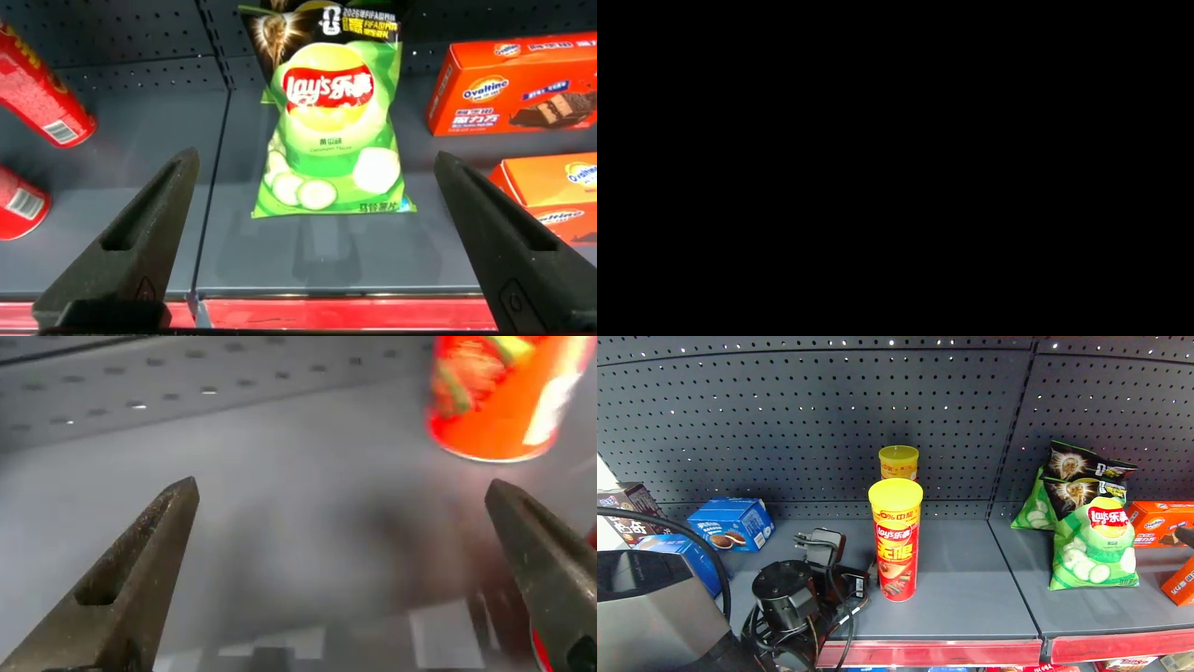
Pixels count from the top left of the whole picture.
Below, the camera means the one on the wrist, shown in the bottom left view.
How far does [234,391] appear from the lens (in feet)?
0.808

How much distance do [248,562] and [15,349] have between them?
183 millimetres

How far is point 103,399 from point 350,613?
20.1 cm

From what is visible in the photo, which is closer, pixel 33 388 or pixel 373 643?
pixel 373 643

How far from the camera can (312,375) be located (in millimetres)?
247

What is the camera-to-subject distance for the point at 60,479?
223 mm

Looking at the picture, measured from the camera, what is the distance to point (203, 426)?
0.787 feet

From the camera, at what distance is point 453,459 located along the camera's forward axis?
19.4 centimetres

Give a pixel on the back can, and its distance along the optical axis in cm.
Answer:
(506, 371), 15.7 cm

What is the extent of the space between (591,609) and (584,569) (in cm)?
1.2

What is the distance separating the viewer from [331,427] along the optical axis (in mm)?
224

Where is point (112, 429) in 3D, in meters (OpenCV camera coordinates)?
(-0.122, -0.049, 0.250)

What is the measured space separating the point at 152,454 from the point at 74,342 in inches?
2.92

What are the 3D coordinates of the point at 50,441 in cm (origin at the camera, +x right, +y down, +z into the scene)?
(-16.2, -4.1, 24.9)

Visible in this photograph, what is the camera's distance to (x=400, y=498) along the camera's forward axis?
7.09 inches

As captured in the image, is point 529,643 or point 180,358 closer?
point 529,643

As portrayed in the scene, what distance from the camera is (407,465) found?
0.195 m

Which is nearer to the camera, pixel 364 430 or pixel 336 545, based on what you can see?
pixel 336 545
